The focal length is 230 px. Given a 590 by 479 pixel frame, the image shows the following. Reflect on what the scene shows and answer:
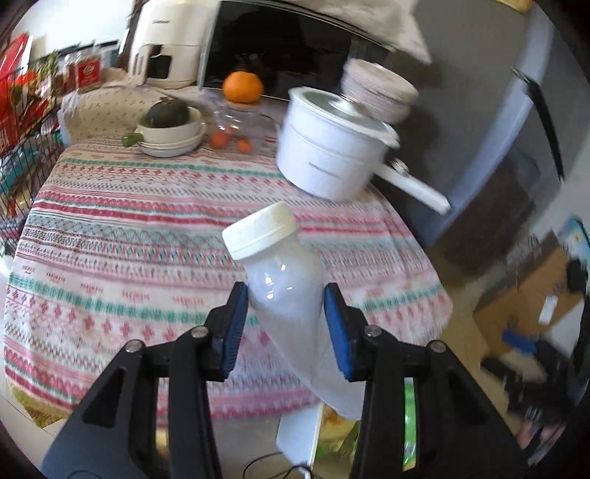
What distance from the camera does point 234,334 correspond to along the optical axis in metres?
0.087

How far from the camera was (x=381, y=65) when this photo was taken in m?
0.432

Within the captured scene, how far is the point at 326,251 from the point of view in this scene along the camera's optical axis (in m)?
0.377

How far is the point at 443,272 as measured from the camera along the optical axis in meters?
0.690

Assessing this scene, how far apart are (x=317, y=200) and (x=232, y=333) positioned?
1.325ft

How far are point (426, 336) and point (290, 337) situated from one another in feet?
1.036

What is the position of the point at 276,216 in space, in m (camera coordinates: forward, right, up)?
(0.112, -0.004, 0.008)

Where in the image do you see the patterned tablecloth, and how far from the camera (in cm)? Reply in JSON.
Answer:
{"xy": [129, 228], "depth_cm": 29.1}

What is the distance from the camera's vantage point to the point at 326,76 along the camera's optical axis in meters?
0.464

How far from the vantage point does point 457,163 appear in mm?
423

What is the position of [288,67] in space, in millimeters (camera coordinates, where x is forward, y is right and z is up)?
(437, 8, 394)

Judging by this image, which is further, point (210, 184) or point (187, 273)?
point (210, 184)

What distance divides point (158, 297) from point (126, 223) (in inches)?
5.62

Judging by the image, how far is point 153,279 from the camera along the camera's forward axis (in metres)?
0.257

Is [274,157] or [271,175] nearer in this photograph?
[271,175]

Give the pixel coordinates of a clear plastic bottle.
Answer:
[288, 284]

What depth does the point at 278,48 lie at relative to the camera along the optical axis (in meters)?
0.393

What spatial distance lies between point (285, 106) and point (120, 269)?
0.504m

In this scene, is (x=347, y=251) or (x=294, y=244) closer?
(x=294, y=244)
